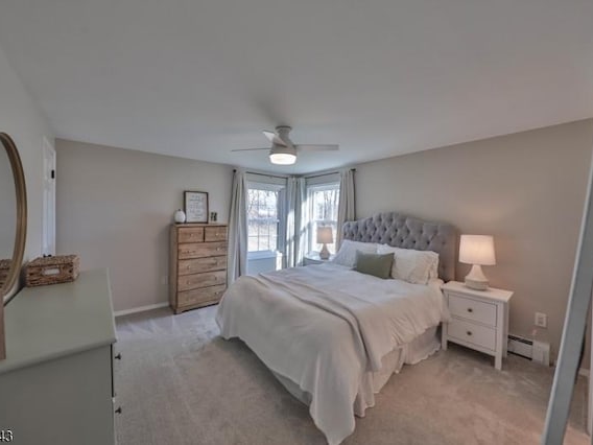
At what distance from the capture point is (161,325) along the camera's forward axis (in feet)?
10.9

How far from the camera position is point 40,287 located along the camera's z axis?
175 centimetres

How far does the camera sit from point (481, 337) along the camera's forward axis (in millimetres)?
2621

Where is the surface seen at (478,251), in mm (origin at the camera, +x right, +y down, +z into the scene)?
(1888, 298, 2733)

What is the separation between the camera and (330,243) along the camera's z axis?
4.72 meters

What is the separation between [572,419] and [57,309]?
3449 mm

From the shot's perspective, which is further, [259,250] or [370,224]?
[259,250]

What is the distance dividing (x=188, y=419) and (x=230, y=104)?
7.95 ft

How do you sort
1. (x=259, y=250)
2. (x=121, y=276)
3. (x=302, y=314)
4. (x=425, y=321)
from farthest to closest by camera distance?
(x=259, y=250), (x=121, y=276), (x=425, y=321), (x=302, y=314)

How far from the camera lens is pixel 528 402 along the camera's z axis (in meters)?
2.07

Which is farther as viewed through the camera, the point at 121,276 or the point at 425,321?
the point at 121,276

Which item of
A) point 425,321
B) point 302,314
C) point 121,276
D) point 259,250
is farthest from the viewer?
point 259,250

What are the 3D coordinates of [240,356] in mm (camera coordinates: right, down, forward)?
(-573, 1372, 2633)

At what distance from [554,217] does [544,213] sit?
9 cm

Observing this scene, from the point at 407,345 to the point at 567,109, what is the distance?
8.10ft

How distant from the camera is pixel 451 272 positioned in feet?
10.4

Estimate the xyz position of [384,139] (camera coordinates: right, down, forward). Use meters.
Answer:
(1.05, -0.99, 3.12)

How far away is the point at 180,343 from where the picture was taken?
2.88 meters

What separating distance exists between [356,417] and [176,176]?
3.88 meters

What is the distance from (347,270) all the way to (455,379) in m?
1.61

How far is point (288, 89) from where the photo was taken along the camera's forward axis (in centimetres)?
189

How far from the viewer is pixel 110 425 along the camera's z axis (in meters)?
1.07

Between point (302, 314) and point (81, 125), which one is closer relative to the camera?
point (302, 314)
